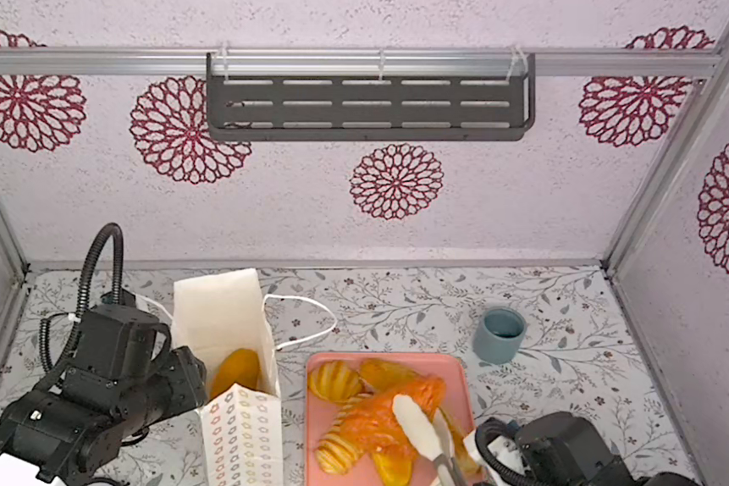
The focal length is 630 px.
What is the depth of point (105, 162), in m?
1.105
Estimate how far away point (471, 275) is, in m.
1.233
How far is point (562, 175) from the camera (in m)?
1.142
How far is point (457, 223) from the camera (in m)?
1.223
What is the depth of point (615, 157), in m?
1.110
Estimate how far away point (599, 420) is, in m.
1.021
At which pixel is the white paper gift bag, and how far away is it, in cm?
(241, 430), 80.1 cm
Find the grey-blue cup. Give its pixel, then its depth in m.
(499, 336), 1.049 m
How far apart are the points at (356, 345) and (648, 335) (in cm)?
56.9
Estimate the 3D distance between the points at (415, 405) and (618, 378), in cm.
50.3
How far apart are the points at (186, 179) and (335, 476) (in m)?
0.586
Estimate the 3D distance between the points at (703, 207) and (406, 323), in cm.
51.7
